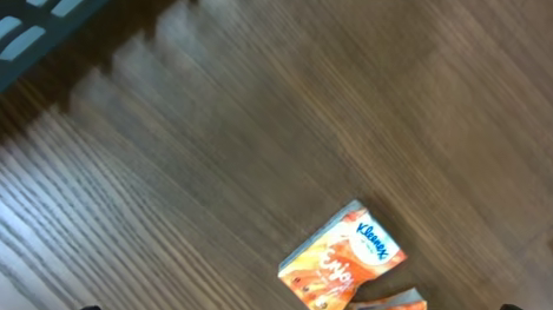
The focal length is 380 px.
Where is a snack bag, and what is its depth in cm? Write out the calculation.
Location: (347, 255)
Endpoints: (300, 299), (381, 227)
Size in pixels = √((381 − 300)² + (299 − 227)²) = 108 px
Actual size ≈ 7.1 cm
Distance = focal length × actual size / size in pixels = 380 × 7.1 / 108 = 25.0 cm
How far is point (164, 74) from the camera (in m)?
0.25
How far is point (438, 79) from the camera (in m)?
0.27
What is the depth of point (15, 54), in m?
0.20
